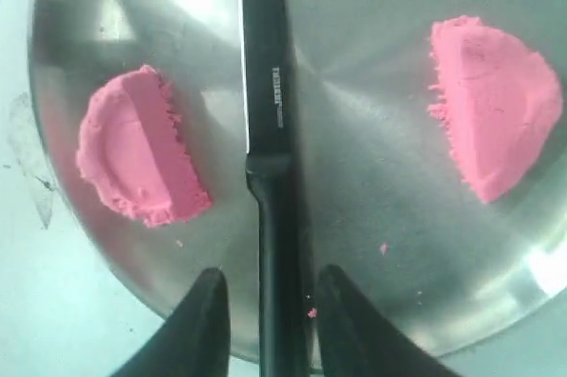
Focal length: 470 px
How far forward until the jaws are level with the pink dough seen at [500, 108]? 6.5 cm along the approach axis.
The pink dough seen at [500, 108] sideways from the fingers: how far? 8.3 cm to the right.
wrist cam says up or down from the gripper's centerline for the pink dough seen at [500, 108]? Up.
